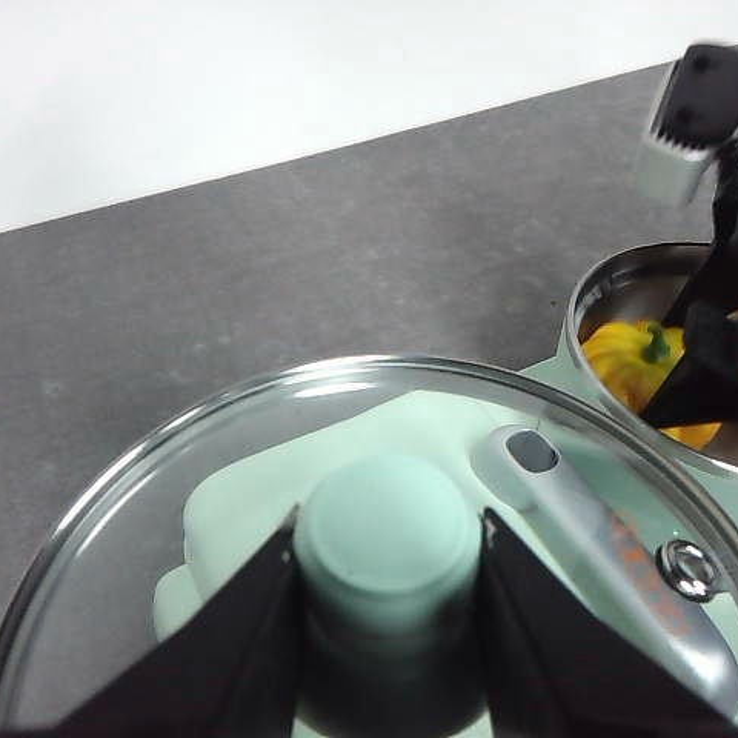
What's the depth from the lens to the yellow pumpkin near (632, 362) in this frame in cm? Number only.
34.5
